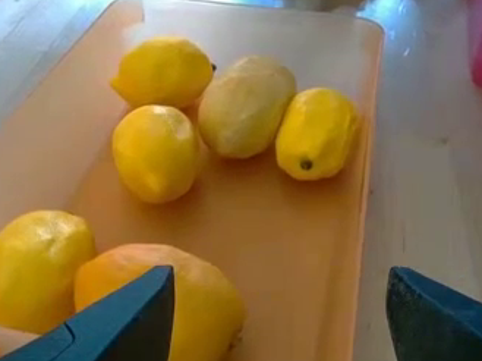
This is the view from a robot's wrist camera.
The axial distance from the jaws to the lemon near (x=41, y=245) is 9.1 cm.
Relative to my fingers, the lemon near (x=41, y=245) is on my left.
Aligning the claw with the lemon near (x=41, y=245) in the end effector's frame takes 9.7 cm left and 3.2 cm down.
